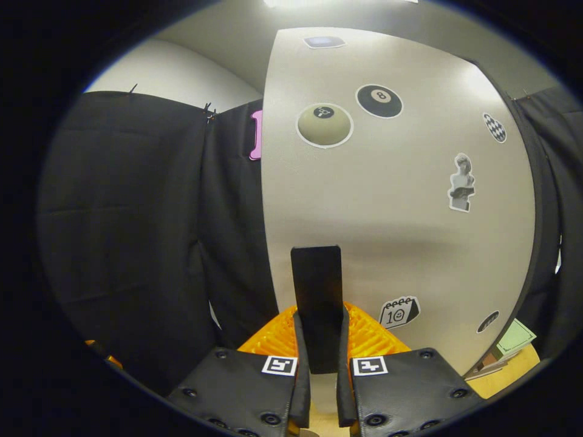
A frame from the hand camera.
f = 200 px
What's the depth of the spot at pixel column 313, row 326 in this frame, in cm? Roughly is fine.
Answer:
13 cm
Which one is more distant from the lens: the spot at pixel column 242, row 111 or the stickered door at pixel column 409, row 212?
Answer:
the spot at pixel column 242, row 111
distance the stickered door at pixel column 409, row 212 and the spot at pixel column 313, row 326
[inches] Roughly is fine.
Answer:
5 in
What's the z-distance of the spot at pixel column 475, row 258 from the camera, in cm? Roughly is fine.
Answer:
14 cm
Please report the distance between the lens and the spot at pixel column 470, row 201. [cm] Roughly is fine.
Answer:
15 cm
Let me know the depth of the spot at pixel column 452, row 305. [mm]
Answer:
142 mm
